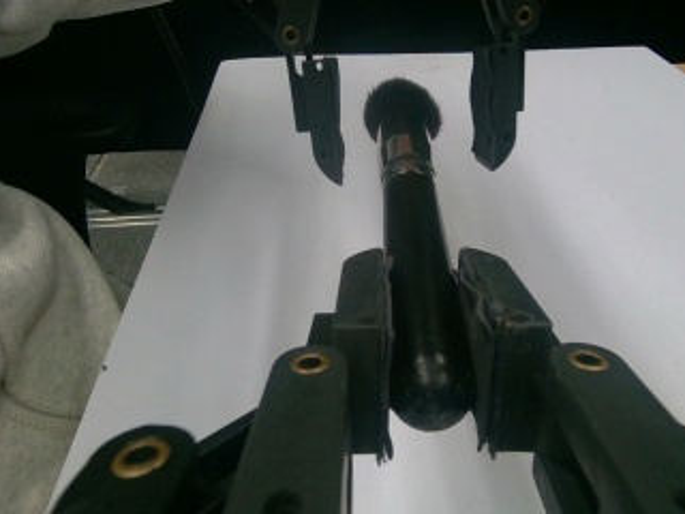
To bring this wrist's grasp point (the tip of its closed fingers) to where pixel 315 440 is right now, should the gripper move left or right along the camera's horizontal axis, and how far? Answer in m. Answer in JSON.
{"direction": "left", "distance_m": 0.022}

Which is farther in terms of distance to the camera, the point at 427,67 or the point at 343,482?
the point at 427,67

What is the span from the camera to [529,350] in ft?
0.234

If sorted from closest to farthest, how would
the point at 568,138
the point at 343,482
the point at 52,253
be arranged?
the point at 343,482 → the point at 52,253 → the point at 568,138

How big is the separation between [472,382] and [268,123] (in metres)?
0.374

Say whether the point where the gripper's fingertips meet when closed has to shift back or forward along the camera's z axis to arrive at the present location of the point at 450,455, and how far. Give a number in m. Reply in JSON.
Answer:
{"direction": "forward", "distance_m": 0.080}

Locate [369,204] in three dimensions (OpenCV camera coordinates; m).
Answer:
(0.019, -0.036, 0.322)

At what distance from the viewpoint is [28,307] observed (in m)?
0.250

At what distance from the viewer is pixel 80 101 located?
1.377 feet

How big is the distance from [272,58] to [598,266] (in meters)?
0.412

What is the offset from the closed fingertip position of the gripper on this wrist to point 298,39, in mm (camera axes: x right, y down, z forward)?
(-32, -75, 37)

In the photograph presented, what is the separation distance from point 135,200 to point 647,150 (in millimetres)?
1485

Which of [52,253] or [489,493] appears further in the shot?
[52,253]

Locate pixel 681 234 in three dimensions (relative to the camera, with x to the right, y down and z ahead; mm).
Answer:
(220, -15, 282)

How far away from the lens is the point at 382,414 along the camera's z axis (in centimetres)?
7.6

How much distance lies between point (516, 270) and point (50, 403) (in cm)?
26.2

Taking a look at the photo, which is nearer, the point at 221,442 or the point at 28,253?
the point at 221,442

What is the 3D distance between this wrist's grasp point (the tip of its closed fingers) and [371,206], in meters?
0.212

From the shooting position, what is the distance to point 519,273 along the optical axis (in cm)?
26.6

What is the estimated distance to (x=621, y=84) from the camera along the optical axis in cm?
45.1

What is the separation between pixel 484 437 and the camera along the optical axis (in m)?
0.078

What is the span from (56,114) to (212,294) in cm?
25.9

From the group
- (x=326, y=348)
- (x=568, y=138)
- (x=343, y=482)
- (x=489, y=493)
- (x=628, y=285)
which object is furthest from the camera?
(x=568, y=138)

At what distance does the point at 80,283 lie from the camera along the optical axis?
31.4 cm

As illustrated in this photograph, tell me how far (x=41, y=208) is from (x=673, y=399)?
0.392 meters

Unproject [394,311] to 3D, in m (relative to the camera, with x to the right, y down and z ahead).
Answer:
(0.011, 0.011, 0.092)

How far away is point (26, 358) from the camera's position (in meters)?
0.254
